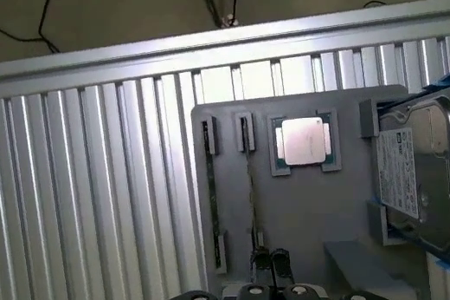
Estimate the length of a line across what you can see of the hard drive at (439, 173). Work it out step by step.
Real size ≈ 9.9 cm
Edge pixels: (433, 92), (447, 261)
Size in the image = √((447 − 433)² + (261 − 92)²) = 170 px
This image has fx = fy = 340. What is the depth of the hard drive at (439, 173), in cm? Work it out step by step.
Depth = focal length × real size ÷ size in the image = 340 × 9.9 ÷ 170 = 19.8 cm
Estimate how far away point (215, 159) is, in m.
0.328
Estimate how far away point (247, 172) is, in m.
0.322
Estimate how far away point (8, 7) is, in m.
1.222
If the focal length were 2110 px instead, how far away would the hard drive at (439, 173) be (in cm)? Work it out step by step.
Depth = focal length × real size ÷ size in the image = 2110 × 9.9 ÷ 170 = 122.9 cm
